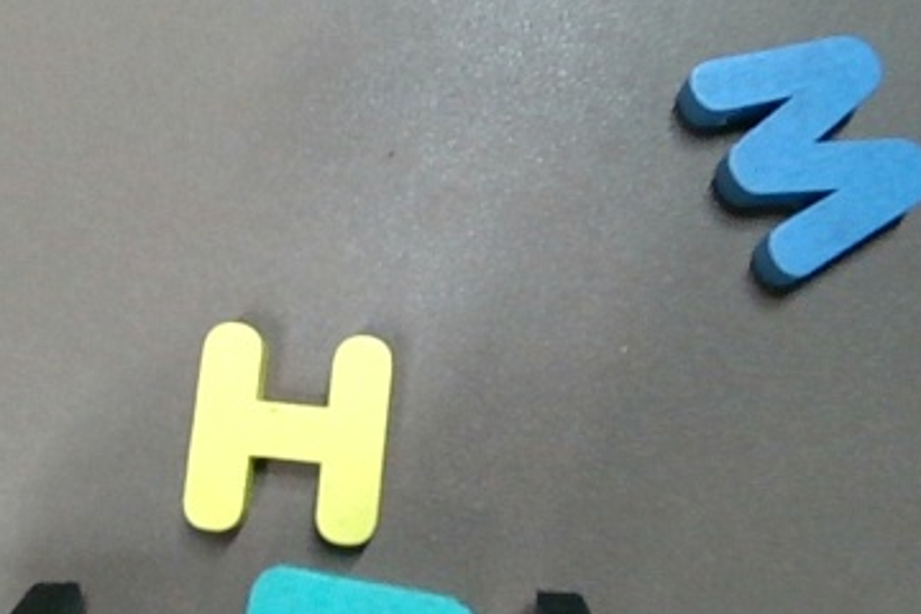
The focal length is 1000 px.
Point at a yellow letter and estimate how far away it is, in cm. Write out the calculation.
Pixel: (244, 425)
Edge pixels: (194, 424), (385, 444)
Size in pixels = √((385 − 194)² + (444 − 424)²) = 192 px
Actual size ≈ 2.9 cm
Distance = focal length × actual size / size in pixels = 1000 × 2.9 / 192 = 15.1 cm
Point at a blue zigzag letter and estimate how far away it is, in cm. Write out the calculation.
Pixel: (807, 90)
Edge pixels: (760, 51), (856, 244)
Size in pixels = √((856 − 760)² + (244 − 51)²) = 216 px
Actual size ≈ 3.5 cm
Distance = focal length × actual size / size in pixels = 1000 × 3.5 / 216 = 16.2 cm
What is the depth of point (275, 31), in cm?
17.2
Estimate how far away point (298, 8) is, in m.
0.172
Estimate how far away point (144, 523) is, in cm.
15.6
